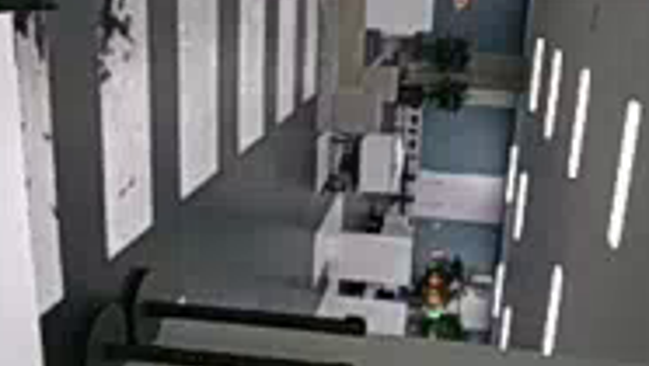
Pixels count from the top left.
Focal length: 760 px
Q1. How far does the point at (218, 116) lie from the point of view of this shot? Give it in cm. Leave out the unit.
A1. 379.2

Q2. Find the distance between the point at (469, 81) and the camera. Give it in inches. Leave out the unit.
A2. 462.8

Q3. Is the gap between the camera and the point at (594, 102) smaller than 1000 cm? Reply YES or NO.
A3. YES

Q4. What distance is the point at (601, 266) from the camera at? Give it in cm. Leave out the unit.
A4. 690.0

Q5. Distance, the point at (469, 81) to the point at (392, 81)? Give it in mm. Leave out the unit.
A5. 3680

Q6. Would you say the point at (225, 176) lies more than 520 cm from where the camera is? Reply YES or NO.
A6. NO

